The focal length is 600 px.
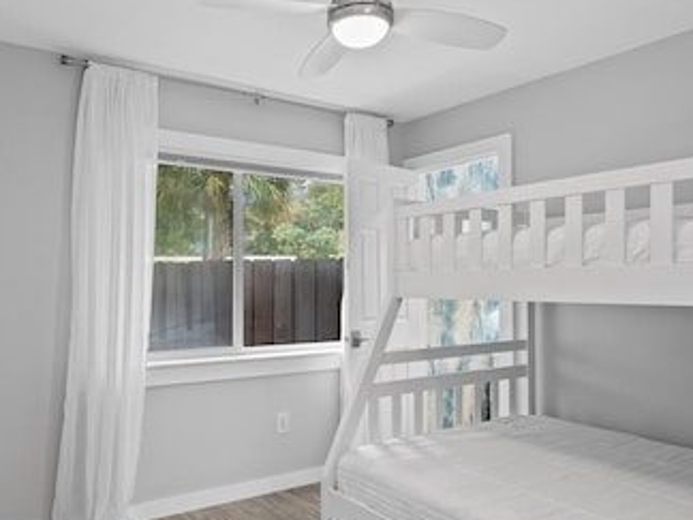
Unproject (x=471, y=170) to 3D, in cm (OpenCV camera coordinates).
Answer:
(79, -58, 414)

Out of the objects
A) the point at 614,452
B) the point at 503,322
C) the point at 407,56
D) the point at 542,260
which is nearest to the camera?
the point at 542,260

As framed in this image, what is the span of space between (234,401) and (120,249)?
3.80ft

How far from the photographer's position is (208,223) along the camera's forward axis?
142 inches

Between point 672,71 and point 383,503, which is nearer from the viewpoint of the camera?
point 383,503

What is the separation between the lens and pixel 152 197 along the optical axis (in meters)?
3.12

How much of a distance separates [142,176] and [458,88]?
1931 mm

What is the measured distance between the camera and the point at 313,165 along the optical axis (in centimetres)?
390

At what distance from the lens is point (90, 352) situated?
2.87 metres

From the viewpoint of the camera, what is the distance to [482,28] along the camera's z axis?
2.15m

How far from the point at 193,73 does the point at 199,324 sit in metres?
1.44

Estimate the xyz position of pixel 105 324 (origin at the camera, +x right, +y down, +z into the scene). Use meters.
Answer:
(-1.23, 0.33, 2.93)

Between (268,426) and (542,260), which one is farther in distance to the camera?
(268,426)

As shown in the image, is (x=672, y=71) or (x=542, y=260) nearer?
(x=542, y=260)

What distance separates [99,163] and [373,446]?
1.92 m

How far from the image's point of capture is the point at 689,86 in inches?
119

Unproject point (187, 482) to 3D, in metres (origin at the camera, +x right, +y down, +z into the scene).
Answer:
(-0.92, 1.28, 3.32)

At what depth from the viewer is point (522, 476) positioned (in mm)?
2336

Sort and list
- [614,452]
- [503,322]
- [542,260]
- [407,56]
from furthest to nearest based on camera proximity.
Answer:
[503,322], [407,56], [614,452], [542,260]

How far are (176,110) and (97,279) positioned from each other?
1.07m

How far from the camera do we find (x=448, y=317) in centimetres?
417

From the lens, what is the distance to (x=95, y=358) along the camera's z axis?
9.38 feet

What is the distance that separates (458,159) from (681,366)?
1.77 m
